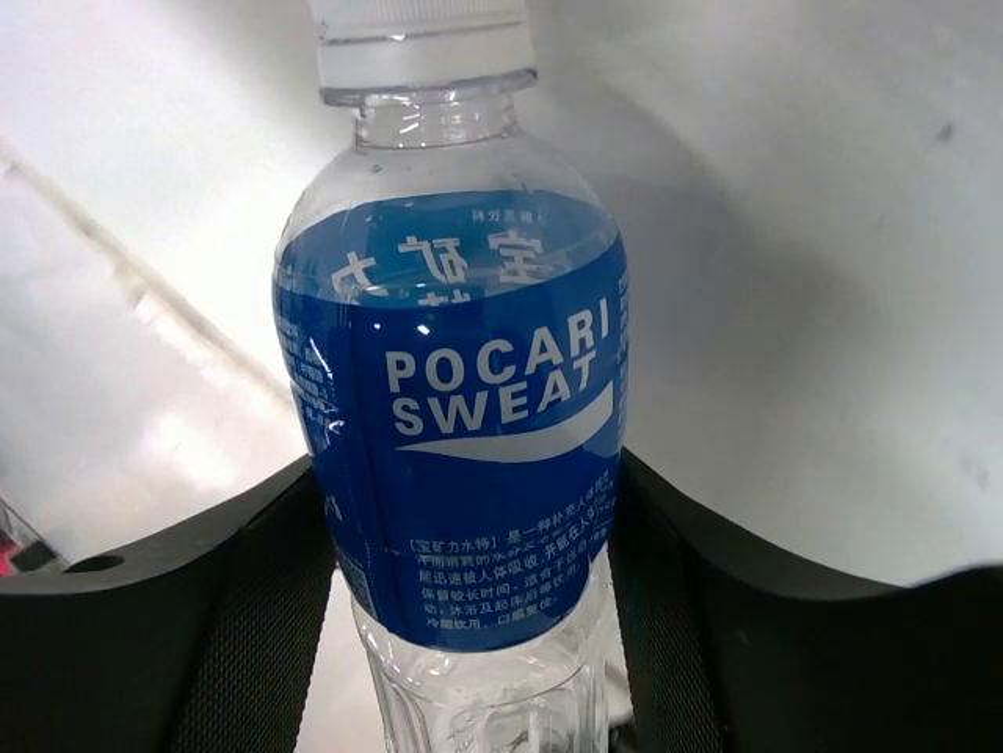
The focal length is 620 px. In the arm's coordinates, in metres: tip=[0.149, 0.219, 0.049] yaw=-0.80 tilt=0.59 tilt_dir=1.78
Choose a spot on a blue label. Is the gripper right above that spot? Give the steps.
Blue label: at (458, 361)
Going straight down, the gripper lands at: (551, 373)
Offset right in the image ≈ 0.025 m (measured in the arm's xy plane; from this camera angle, the point appears left of the landing spot)
Offset up in the image ≈ 0.056 m
Image right, in the arm's axes = (cos(yaw), sin(yaw)) = (cos(-0.80), sin(-0.80)) = (0.697, -0.717)
Image up, in the arm's axes = (-sin(yaw), cos(yaw)) = (0.717, 0.697)
Move = offset right · image right + offset up · image up = 0.025 · (0.697, -0.717) + 0.056 · (0.717, 0.697) = (0.058, 0.021) m
Goal = tip + move = (0.149, 0.219) + (0.058, 0.021) = (0.207, 0.240) m
Length of the move = √(0.058² + 0.021²) = 0.062 m
Lined up (within 0.02 m)? 0.062 ≥ 0.02, so no
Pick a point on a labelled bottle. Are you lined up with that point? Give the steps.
Labelled bottle: at (450, 289)
Going straight down, the gripper lands at: (551, 373)
Offset right in the image ≈ 0.021 m (measured in the arm's xy plane; from this camera angle, the point appears left of the landing spot)
Offset up in the image ≈ 0.063 m
Image right, in the arm's axes = (cos(yaw), sin(yaw)) = (cos(-0.80), sin(-0.80)) = (0.697, -0.717)
Image up, in the arm's axes = (-sin(yaw), cos(yaw)) = (0.717, 0.697)
Move = offset right · image right + offset up · image up = 0.021 · (0.697, -0.717) + 0.063 · (0.717, 0.697) = (0.060, 0.029) m
Goal = tip + move = (0.149, 0.219) + (0.060, 0.029) = (0.209, 0.248) m
Length of the move = √(0.060² + 0.029²) = 0.067 m
Lined up (within 0.02 m)? 0.067 ≥ 0.02, so no
